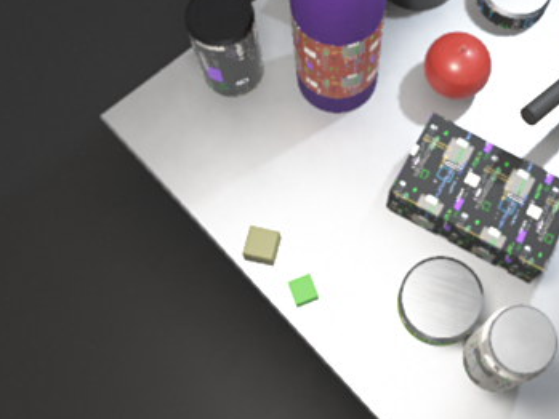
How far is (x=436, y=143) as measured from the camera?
81.8 cm

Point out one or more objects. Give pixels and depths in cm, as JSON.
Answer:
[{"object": "bottle", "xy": [337, 0], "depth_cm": 67.8}, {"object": "can", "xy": [439, 301], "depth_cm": 80.0}, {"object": "block", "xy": [261, 245], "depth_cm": 83.3}]

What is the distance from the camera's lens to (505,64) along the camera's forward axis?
906 millimetres

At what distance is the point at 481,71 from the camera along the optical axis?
84.1cm

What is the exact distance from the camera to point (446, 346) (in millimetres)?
822

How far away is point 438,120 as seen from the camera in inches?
32.47

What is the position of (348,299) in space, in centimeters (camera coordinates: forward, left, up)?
(84.2, -7.0, -9.1)

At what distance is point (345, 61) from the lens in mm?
783

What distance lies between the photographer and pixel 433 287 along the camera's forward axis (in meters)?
0.81

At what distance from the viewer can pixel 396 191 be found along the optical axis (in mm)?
807

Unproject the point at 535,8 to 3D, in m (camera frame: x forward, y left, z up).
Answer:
(0.885, -0.282, 0.222)
